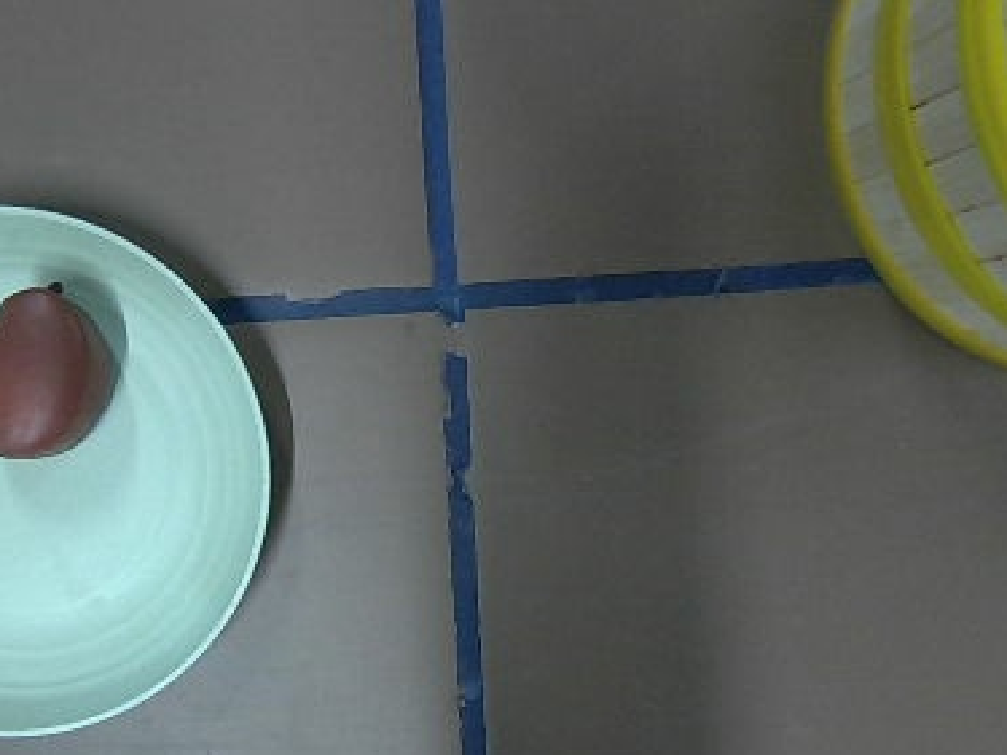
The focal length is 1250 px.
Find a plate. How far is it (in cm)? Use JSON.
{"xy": [57, 592], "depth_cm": 49.2}
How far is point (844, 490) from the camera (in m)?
0.489
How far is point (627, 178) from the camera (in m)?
0.478
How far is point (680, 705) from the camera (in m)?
0.498
